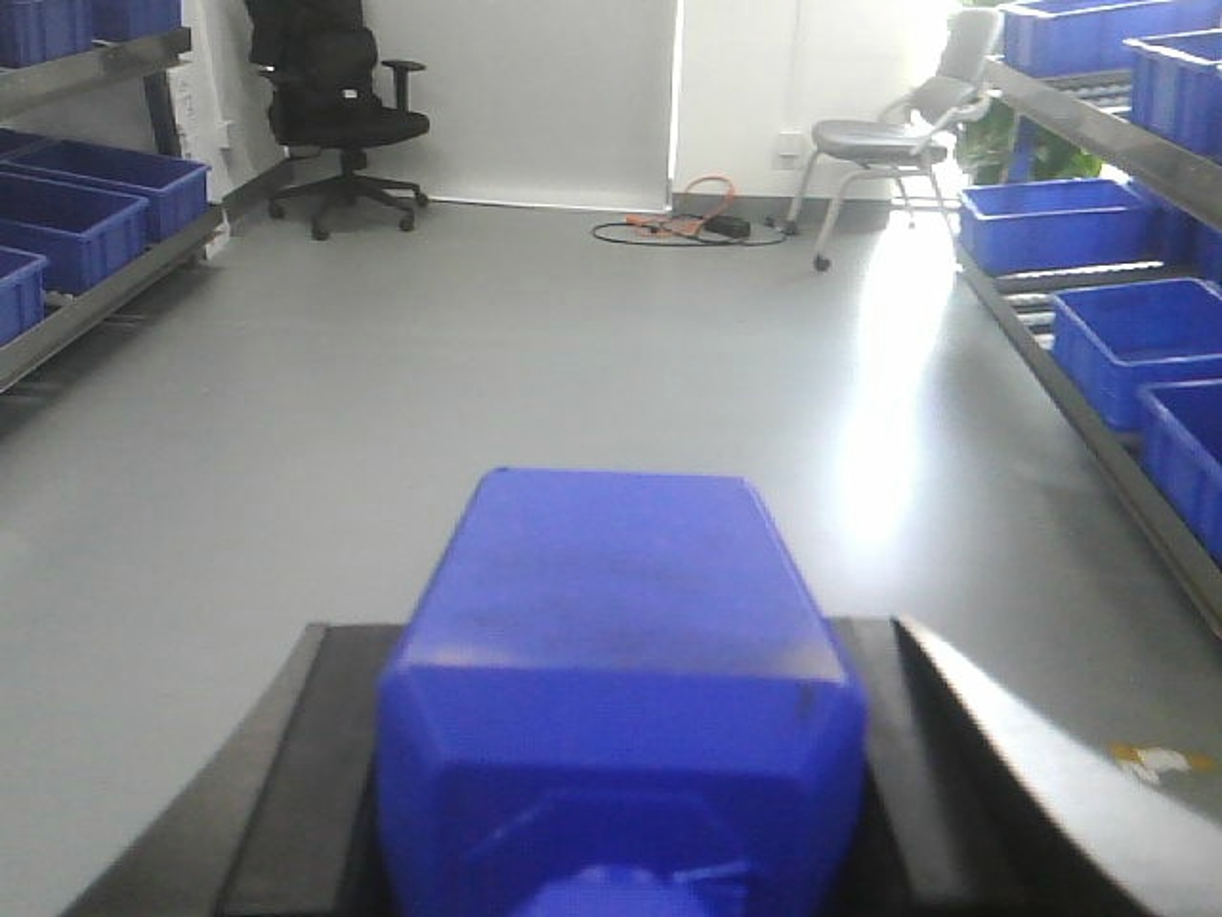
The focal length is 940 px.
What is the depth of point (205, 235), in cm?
300.2
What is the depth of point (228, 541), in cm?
184.5
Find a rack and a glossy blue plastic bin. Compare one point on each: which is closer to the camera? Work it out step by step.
Rack: pixel (142, 58), depth ≈ 265.9 cm
Glossy blue plastic bin: pixel (621, 705), depth ≈ 7.4 cm
Depths: 7.4 < 265.9
Answer: glossy blue plastic bin
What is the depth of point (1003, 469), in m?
2.05
